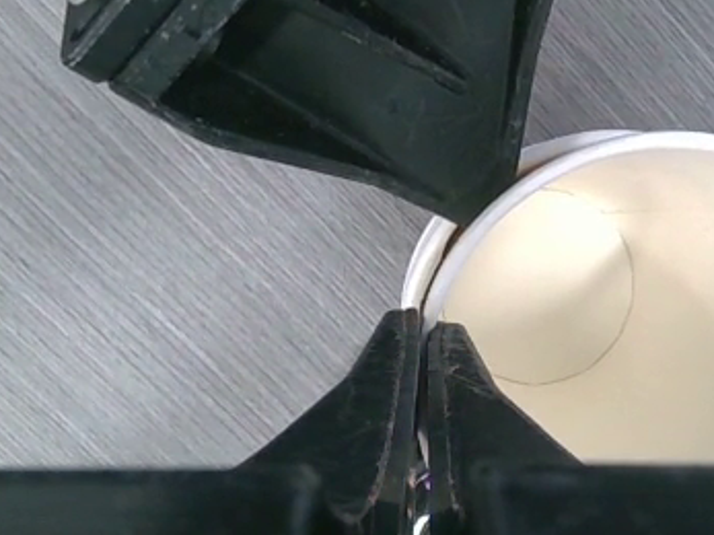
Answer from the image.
<question>Is the spot at pixel [694, 140] set back farther from the camera than the spot at pixel [680, 402]? Yes or no?</question>
<answer>no</answer>
<question>Is the spot at pixel [241, 529] set back farther from the camera than the spot at pixel [167, 297]? Yes or no?</question>
<answer>no</answer>
<question>Is the spot at pixel [371, 402] set back farther from the camera than the spot at pixel [145, 256]? Yes or no?</question>
<answer>no</answer>
<question>the spot at pixel [206, 348] further than 20 inches from cam
Yes or no?</question>
<answer>no</answer>
